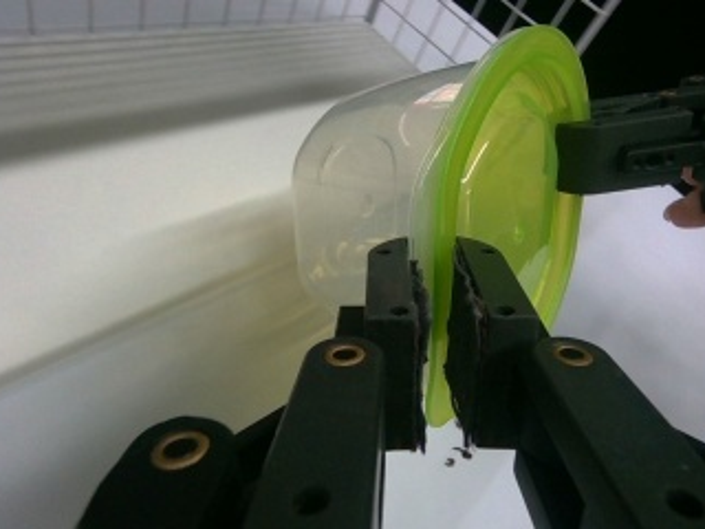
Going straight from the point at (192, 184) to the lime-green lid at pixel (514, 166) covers 13 cm.
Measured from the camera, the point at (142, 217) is 19 cm away.
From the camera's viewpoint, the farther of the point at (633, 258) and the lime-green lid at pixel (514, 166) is the point at (633, 258).
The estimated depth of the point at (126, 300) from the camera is 17 cm.
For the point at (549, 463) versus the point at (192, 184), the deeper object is the point at (192, 184).
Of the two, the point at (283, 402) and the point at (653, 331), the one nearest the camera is the point at (283, 402).
